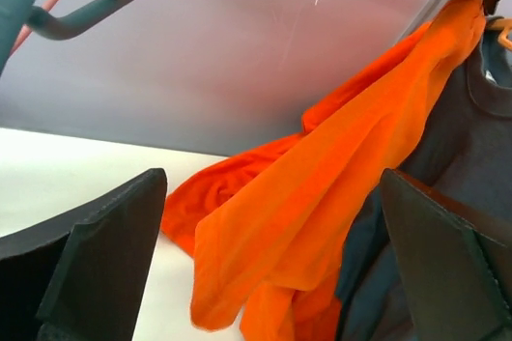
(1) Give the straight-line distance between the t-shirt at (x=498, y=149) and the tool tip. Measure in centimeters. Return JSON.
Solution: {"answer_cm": 27.8}
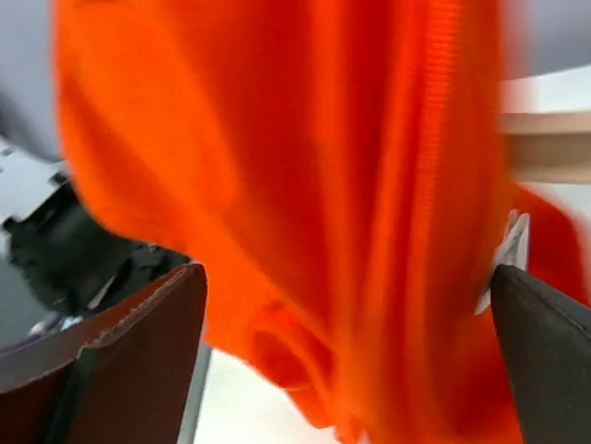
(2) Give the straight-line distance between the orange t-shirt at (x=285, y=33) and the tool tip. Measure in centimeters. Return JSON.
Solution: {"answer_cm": 6.4}
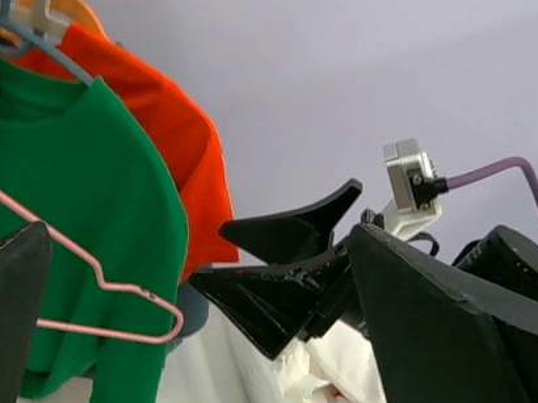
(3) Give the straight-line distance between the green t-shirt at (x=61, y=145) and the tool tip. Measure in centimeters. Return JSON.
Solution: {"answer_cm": 25.6}
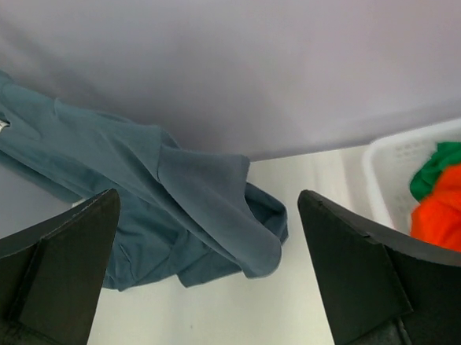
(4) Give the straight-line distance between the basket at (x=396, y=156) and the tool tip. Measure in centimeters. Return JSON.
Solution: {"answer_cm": 35.3}
